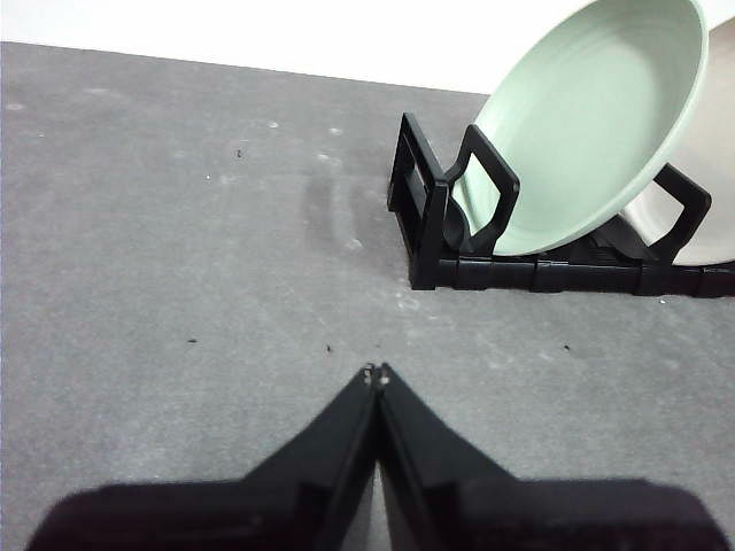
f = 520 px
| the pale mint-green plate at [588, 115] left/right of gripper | Right |
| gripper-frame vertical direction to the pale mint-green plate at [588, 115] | Up |
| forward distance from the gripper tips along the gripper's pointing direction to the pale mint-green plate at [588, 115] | 10.4 inches |
